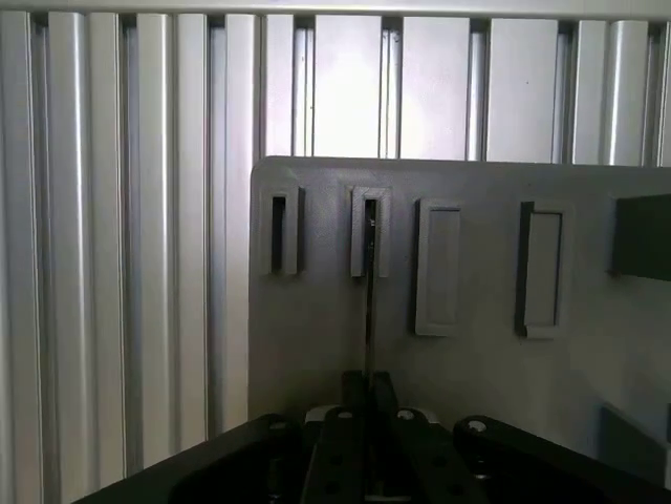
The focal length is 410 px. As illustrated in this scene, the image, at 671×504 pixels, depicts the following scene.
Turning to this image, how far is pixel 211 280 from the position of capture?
19.3cm

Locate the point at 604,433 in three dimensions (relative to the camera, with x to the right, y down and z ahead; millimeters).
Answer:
(119, 78, 180)

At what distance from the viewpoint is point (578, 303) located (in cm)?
18.2

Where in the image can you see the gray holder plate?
[315,348]

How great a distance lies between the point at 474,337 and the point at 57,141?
0.211m

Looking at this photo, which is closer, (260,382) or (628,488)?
(628,488)

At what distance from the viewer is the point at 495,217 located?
0.590 ft

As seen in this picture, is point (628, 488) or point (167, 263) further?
point (167, 263)

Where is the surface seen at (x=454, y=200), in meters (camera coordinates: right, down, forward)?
(0.052, -0.025, 0.179)

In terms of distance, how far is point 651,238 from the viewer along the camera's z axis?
154mm

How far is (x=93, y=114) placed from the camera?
0.618 ft

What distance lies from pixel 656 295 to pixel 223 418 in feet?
0.676

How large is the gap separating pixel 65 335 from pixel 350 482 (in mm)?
174

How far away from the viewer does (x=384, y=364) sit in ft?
0.603

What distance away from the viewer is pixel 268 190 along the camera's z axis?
0.534 ft

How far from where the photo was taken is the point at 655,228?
0.499 feet

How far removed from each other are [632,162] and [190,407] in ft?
0.772
